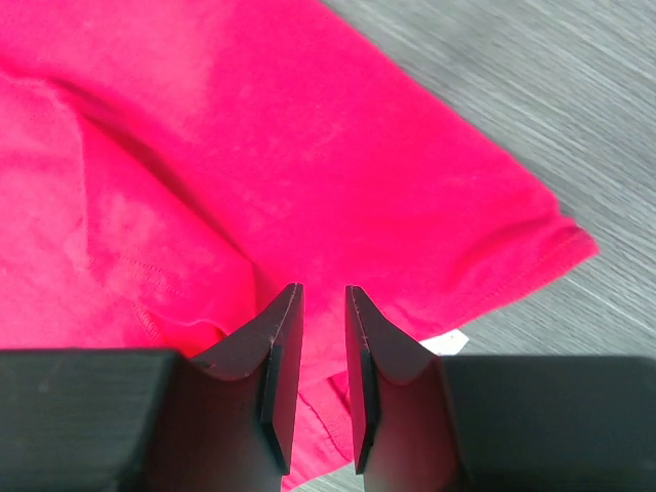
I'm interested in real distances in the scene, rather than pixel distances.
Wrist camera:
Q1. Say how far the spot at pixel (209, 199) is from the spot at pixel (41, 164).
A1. 95 millimetres

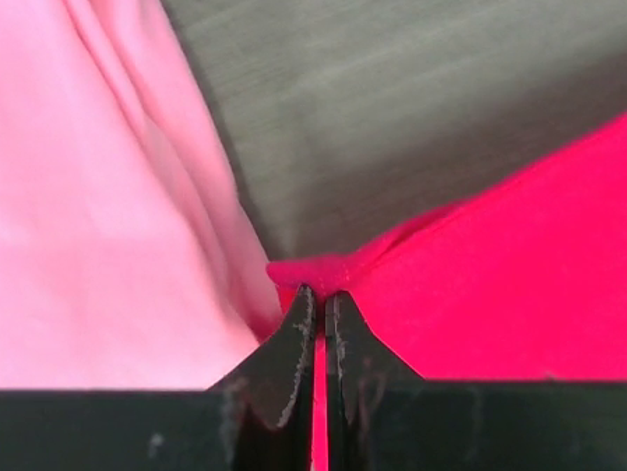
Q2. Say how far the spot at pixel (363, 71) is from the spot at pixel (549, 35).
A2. 73 millimetres

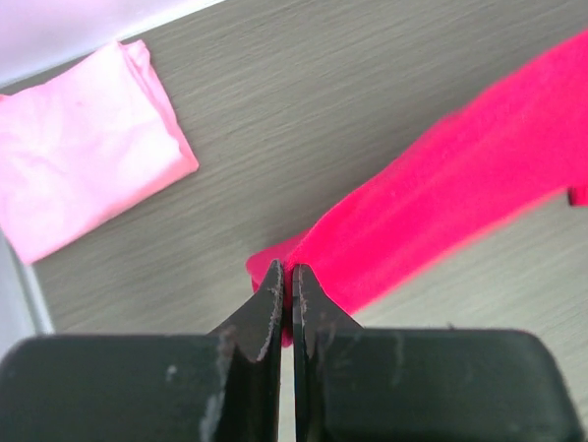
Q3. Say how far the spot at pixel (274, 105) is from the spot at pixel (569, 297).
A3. 444 millimetres

